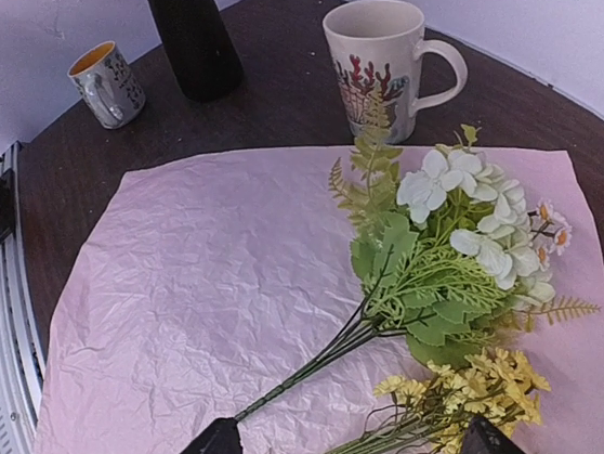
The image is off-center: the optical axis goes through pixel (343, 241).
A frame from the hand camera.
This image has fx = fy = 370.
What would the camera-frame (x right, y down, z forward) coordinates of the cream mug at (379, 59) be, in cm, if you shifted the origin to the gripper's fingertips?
[2.9, -21.0, 19.4]

